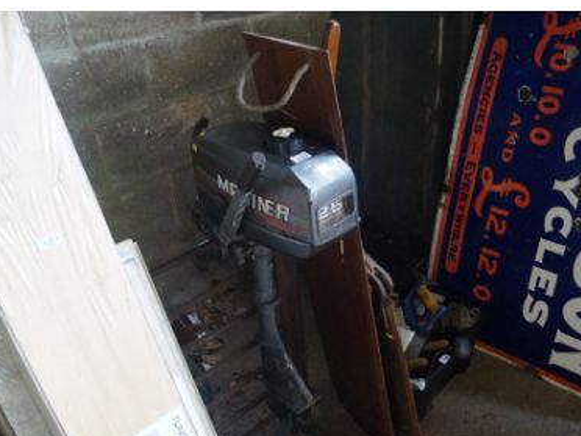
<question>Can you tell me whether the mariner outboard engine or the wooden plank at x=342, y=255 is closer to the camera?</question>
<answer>the mariner outboard engine</answer>
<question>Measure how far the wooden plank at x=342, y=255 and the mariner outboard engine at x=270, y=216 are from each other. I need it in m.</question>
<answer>about 0.36 m</answer>
